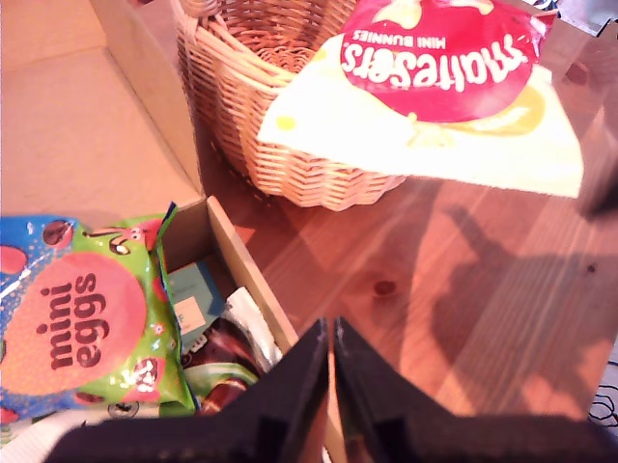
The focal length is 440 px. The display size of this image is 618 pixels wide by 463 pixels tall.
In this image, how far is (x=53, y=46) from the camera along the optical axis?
0.320 m

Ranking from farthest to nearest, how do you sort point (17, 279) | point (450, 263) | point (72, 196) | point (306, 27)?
point (306, 27) > point (450, 263) > point (72, 196) > point (17, 279)

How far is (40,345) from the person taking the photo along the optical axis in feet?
0.639

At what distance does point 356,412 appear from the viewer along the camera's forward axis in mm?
91

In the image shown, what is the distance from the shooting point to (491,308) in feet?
1.026

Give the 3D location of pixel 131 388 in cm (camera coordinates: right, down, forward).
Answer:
(-8.5, 7.0, 20.4)

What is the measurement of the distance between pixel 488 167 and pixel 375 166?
46 mm

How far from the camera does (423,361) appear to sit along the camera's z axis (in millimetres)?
288

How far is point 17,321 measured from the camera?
196 millimetres

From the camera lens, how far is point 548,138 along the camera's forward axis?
191 mm

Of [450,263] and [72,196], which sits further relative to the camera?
[450,263]

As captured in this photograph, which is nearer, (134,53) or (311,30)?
(134,53)

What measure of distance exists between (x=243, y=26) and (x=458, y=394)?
348mm

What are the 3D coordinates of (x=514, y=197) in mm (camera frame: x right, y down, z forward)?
(166, -33, 367)

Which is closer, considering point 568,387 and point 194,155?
point 194,155

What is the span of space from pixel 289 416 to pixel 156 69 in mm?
208

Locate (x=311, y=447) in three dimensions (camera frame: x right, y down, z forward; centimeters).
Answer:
(-0.1, 4.6, 9.7)

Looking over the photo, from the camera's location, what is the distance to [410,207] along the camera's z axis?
0.349 m

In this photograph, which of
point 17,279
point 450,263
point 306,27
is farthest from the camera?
point 306,27

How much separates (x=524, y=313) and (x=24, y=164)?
0.341m

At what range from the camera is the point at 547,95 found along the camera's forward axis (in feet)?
0.685

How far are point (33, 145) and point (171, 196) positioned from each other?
100mm

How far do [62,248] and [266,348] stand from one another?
0.112m
